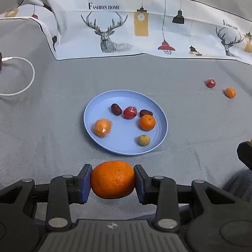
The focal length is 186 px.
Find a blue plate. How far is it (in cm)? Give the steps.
Position in the image: (159, 137)
Opposite edges: (83, 122), (167, 122)
Span in pixels = 167 − 83 = 84 px
Physical span ≈ 19.7 cm
Distance = focal length × physical span / span in pixels = 186 × 19.7 / 84 = 43.6 cm
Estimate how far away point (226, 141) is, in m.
0.434
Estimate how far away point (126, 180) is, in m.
0.123
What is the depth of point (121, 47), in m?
0.666
